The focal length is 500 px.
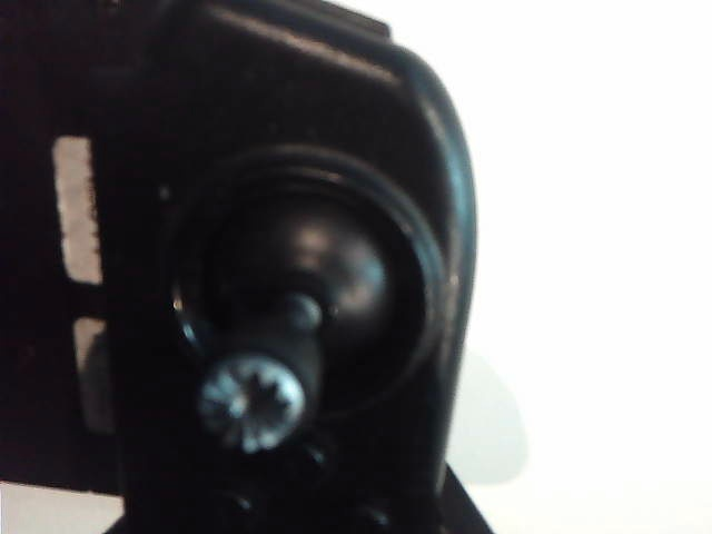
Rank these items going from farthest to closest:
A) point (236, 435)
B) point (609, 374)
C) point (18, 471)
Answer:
point (609, 374) → point (18, 471) → point (236, 435)

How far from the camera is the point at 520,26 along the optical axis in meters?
0.084

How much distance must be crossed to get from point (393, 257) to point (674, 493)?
10.5 cm

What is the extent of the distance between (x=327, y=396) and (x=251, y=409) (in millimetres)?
11

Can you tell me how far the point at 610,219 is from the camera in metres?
0.095

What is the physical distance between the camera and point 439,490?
0.226ft

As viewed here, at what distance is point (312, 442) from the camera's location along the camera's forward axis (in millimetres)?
65

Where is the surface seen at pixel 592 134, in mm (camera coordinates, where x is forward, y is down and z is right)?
(90, -23, 41)

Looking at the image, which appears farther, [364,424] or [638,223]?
[638,223]

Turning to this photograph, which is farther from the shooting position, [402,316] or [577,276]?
[577,276]

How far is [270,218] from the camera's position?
5.8 cm

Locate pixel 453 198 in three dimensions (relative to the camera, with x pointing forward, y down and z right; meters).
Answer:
(0.056, -0.007, 0.010)

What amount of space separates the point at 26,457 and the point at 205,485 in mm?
38

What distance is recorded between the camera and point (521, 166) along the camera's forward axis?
0.303 feet

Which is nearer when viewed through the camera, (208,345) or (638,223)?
(208,345)

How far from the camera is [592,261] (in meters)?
0.098

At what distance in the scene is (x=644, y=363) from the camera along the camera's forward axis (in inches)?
4.14

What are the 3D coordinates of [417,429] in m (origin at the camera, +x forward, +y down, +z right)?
(0.064, 0.021, 0.007)

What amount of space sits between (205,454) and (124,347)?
18mm

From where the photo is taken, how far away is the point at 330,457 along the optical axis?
6.6 centimetres

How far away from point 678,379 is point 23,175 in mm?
122

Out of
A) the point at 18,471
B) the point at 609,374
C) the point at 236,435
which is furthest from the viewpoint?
the point at 609,374
